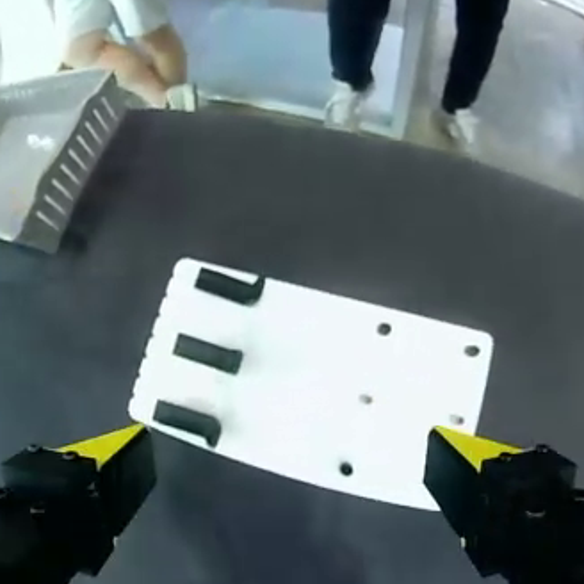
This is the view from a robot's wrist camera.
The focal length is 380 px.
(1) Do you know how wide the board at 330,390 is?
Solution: about 6.2 inches
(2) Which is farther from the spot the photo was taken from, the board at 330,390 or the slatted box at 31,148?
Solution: the slatted box
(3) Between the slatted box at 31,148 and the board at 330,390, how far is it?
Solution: about 21.1 inches
